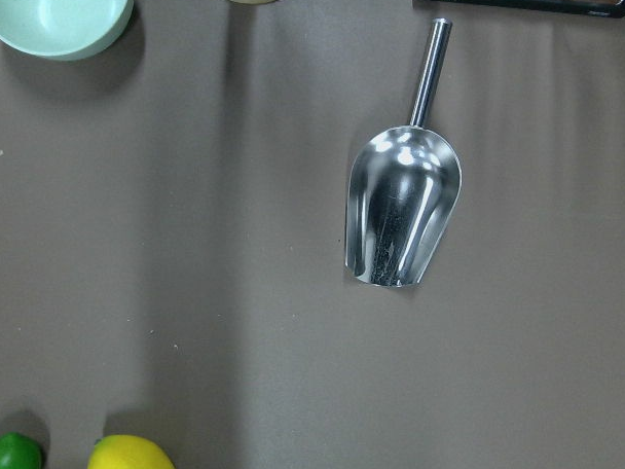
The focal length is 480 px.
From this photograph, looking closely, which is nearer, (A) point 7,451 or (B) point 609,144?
(A) point 7,451

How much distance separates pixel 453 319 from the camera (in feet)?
1.505

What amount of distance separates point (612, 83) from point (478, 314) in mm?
264

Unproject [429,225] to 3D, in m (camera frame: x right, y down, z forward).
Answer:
(0.107, -0.008, 0.438)

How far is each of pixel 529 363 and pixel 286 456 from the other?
0.249 m

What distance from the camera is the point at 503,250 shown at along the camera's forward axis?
462 millimetres

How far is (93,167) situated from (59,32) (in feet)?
0.430

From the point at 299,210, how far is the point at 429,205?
12.1 cm

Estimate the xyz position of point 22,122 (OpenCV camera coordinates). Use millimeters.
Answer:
(-276, -106, 449)

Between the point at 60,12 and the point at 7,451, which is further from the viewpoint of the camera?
the point at 60,12

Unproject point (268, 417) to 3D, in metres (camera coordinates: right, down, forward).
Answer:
(-0.041, 0.173, 0.451)

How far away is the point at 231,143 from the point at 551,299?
34.4cm

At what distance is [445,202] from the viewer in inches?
17.00

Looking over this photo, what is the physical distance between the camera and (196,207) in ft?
1.486

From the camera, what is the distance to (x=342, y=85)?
46.0 centimetres

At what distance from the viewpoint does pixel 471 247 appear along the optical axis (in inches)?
18.14

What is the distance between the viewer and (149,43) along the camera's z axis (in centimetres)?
45.4

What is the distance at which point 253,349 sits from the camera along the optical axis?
452 millimetres

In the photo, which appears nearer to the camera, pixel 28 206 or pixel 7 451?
pixel 7 451

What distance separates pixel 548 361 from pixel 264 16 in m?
0.432

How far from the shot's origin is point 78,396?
44.6 cm
